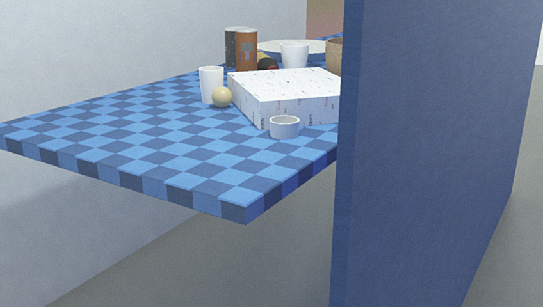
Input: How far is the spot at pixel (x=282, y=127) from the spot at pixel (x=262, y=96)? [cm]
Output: 9
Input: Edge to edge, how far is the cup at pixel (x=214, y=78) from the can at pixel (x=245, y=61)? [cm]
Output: 13
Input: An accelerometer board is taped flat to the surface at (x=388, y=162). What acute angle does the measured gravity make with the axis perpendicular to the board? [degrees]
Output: 90
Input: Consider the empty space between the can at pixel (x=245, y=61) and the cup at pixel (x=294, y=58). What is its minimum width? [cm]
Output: 7
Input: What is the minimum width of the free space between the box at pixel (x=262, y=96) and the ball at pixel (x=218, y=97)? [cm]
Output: 1
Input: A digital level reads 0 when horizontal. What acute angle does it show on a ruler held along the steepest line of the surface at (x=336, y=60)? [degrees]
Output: 86
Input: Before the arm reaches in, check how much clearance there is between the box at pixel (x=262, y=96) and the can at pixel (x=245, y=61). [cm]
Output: 8
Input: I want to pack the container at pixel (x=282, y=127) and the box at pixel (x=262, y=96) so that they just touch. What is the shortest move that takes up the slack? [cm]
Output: 1
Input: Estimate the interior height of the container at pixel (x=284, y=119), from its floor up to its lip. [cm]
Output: 2
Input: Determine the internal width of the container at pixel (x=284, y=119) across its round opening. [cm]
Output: 5
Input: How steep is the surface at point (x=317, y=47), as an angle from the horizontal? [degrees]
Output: 35
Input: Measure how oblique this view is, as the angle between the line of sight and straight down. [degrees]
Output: 69
